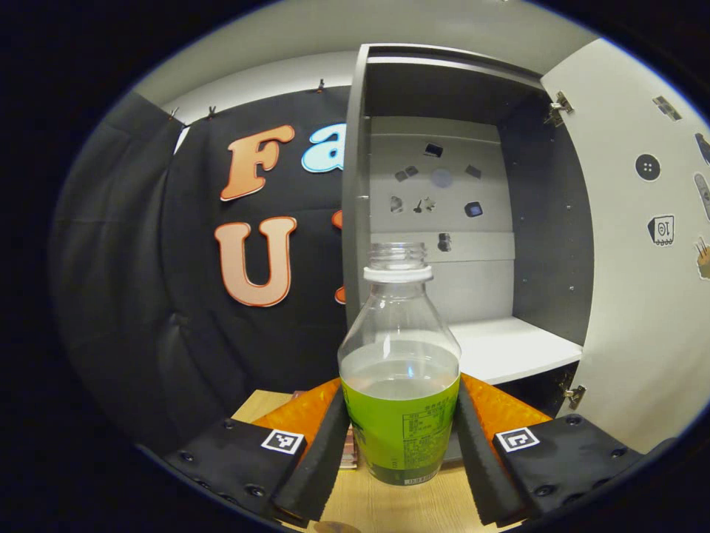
What distance separates the open grey cabinet near column 438, row 282 from the camera, in centimetres? Leave out the unit.
51.3
Need depth of the spot at column 217, row 297 from the camera. Measure in centimetres. Leave out the unit.
75.4
Work out how far the spot at column 552, row 184 is from the camera's viewpoint. Measure in centimetres. Leave out the unit.
31.6
Looking at this photo, what's the depth of the spot at column 222, row 254, in centimetres? Leave out the unit.
74.0
The spot at column 291, row 363 and the spot at column 411, row 401: which one is nearer to the camera?
spot at column 411, row 401
depth of the spot at column 339, row 237
Measure in centimetres. Leave out the unit.
69.4
